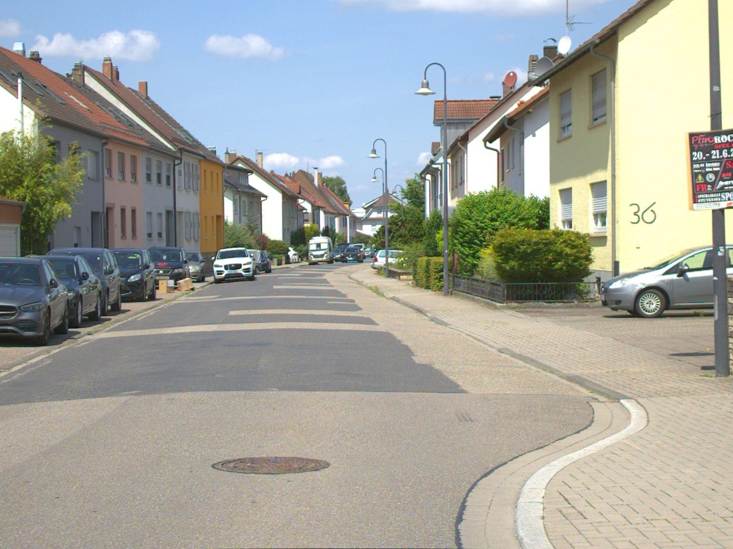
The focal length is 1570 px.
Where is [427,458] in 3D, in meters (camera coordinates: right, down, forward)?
(0.45, 1.33, 11.47)

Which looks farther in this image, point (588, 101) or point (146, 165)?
point (146, 165)

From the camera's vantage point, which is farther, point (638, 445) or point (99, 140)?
point (99, 140)

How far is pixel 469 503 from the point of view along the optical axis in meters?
9.48

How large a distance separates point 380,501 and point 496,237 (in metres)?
38.1

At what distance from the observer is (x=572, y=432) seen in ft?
43.1

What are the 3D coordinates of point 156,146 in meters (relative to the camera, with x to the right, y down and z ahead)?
(-10.34, -6.28, 77.05)

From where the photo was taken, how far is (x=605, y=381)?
1817 cm

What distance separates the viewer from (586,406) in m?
15.4

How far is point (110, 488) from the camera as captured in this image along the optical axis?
10.1 m

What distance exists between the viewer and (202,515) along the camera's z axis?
9.16 metres

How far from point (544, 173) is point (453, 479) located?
43946mm

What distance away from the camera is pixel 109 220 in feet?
229

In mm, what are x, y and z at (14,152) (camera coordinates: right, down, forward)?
(-12703, -4375, 56386)

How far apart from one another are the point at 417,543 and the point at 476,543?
0.31 m

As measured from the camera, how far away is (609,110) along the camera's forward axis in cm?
4149

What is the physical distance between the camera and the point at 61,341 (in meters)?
26.4

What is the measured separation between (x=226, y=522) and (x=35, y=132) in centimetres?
4989

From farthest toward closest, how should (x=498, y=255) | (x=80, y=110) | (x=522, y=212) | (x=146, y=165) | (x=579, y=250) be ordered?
(x=146, y=165), (x=80, y=110), (x=522, y=212), (x=498, y=255), (x=579, y=250)

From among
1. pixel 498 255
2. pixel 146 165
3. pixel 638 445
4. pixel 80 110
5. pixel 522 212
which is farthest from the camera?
pixel 146 165

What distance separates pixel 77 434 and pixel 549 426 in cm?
405

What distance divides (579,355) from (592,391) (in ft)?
19.1

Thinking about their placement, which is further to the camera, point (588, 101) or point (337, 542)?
point (588, 101)
